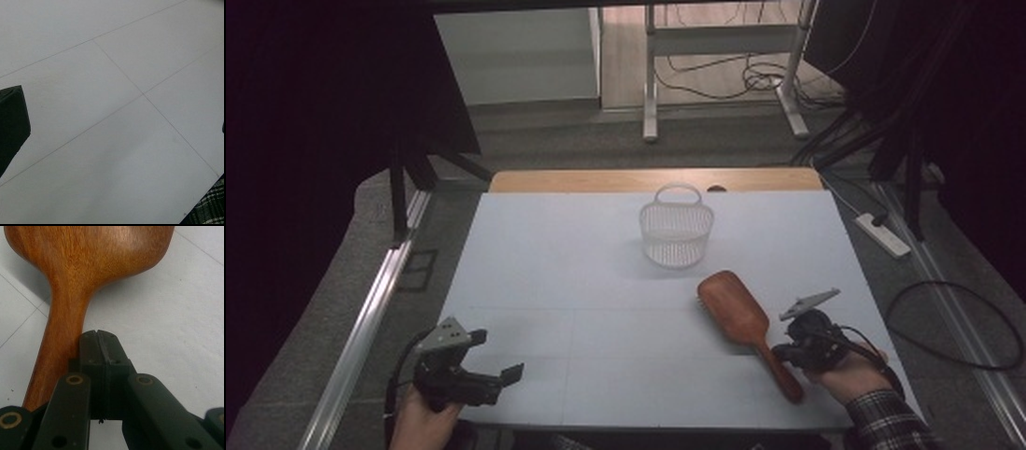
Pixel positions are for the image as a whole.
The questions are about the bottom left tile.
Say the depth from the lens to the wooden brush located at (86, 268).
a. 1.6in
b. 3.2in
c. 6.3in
b
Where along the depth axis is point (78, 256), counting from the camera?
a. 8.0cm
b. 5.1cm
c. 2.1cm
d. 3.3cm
a
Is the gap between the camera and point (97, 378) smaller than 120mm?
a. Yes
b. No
a
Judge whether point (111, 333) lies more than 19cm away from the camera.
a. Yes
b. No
b
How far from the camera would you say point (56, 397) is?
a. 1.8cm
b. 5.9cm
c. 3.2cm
b
